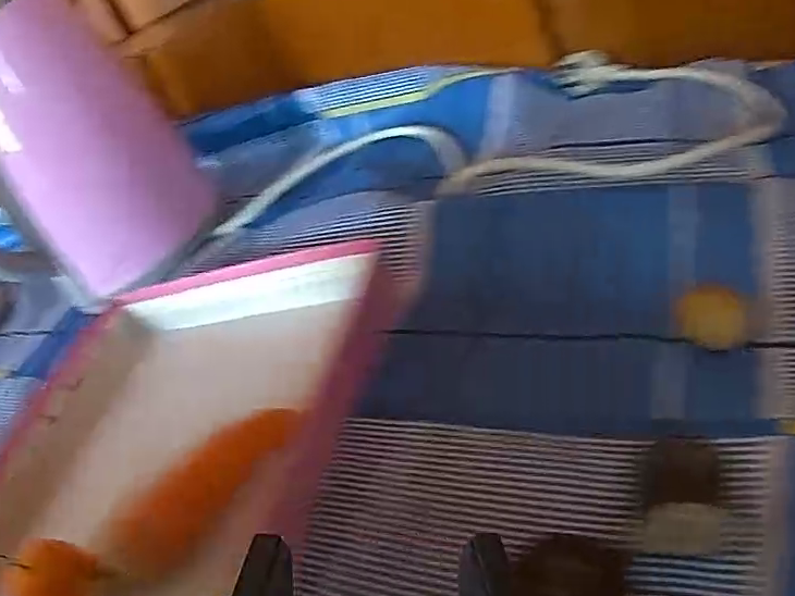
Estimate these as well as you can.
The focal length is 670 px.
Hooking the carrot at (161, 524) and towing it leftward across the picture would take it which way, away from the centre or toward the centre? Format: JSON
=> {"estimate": "away from the centre"}
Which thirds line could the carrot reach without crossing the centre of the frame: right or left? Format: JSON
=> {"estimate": "left"}
